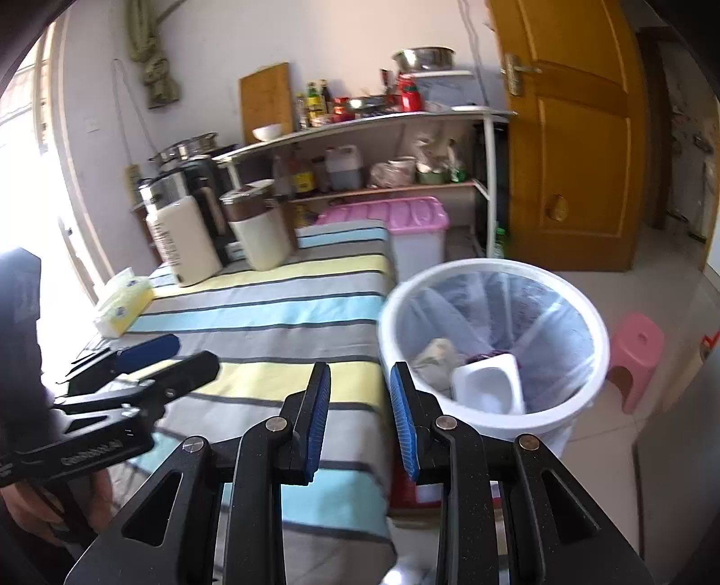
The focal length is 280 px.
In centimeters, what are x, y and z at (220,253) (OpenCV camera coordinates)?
(-26.4, -9.5, 47.9)

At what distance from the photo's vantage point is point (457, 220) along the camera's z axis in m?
1.360

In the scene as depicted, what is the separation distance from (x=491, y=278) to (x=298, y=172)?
1.149m

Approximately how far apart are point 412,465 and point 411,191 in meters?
1.307

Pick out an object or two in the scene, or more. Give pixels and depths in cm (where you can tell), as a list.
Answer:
- white plastic tub (488, 383): 22.1 cm
- purple wrapper (478, 356)
- white bin (387, 324): 27.5 cm
- pink stool (635, 356)
- pink-lidded storage box (405, 221): 99.6 cm

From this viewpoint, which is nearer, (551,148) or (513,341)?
(513,341)

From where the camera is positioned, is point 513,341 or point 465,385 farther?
point 513,341

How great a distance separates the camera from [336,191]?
125.9 centimetres

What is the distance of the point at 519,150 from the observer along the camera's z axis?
32.97 inches

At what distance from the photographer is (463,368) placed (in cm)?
23.6

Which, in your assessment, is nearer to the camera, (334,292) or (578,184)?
(334,292)

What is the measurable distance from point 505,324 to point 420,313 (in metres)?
0.142

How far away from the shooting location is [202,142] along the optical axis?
104.2 cm

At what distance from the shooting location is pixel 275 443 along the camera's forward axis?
0.070m

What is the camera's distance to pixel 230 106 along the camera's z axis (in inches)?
45.31

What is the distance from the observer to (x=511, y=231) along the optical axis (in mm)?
1049

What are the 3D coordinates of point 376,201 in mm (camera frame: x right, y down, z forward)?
(86, -473, 1235)

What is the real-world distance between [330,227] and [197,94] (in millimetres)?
1551
